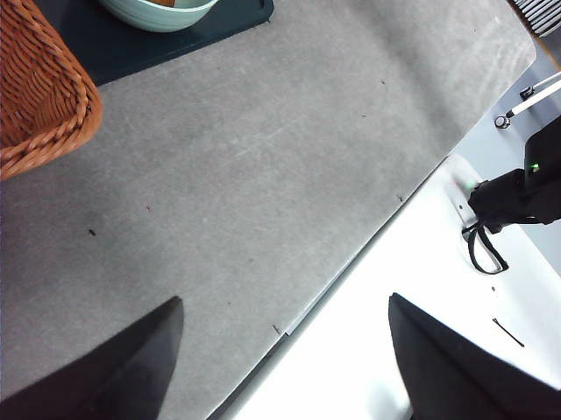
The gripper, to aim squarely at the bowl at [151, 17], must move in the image up.
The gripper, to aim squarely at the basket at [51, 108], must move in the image up.
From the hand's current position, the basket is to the left.
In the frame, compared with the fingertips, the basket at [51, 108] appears higher.
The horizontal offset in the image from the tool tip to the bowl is 4.2 inches to the left.
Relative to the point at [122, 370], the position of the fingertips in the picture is higher.
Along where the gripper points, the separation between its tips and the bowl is 9.4 inches.
